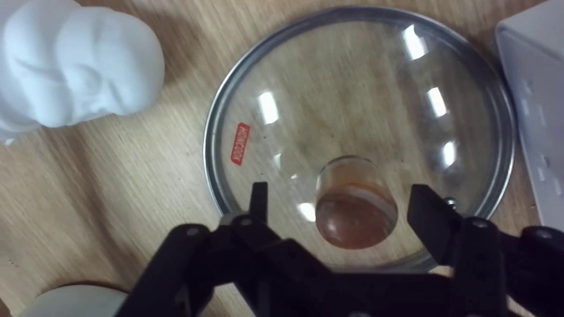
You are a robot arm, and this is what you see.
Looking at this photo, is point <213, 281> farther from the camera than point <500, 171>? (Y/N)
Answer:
N.
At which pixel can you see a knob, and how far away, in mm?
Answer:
<356, 218>, 148 millimetres
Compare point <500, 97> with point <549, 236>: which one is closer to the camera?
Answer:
point <549, 236>
